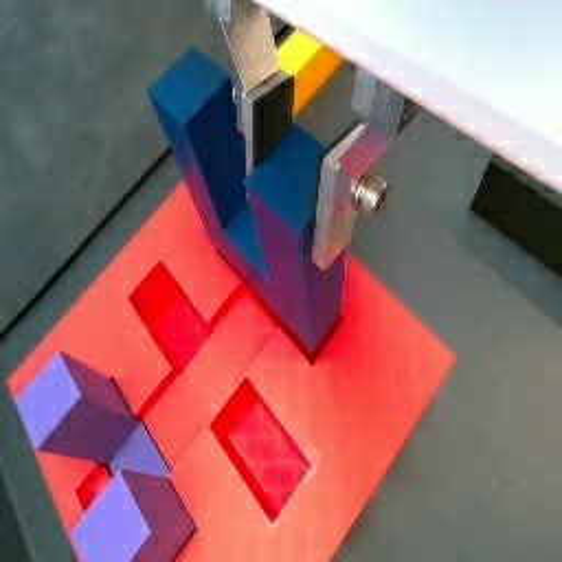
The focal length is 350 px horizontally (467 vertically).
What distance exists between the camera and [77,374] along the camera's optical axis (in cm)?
20.0

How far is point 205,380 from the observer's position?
24.5cm

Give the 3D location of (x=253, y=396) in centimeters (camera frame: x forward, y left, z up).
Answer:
(26.5, 1.6, -6.5)

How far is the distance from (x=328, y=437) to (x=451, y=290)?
14.8 cm

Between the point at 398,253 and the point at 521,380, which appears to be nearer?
the point at 521,380

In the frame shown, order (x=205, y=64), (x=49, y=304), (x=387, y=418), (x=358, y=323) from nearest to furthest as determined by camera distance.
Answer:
(x=205, y=64)
(x=387, y=418)
(x=358, y=323)
(x=49, y=304)

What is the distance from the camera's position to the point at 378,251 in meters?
0.304

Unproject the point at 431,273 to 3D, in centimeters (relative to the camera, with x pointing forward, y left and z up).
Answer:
(28.8, -13.2, 0.6)

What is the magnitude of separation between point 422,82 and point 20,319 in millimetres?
405

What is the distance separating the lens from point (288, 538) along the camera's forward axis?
195mm

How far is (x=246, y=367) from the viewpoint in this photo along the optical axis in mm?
243

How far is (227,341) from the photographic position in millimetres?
253

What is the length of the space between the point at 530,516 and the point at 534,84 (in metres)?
0.249

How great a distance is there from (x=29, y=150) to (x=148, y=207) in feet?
0.375

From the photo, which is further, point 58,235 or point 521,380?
point 58,235

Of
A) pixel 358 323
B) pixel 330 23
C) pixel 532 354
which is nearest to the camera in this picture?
pixel 330 23

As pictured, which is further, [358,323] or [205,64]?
[358,323]

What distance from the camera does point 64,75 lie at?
1.096ft

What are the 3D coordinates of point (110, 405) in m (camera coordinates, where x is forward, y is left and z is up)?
(0.215, 0.103, -0.057)

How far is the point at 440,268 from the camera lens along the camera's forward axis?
0.288m

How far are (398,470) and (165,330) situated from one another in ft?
0.668

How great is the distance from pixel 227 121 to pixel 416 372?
15.9cm

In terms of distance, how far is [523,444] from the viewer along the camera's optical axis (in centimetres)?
23.6
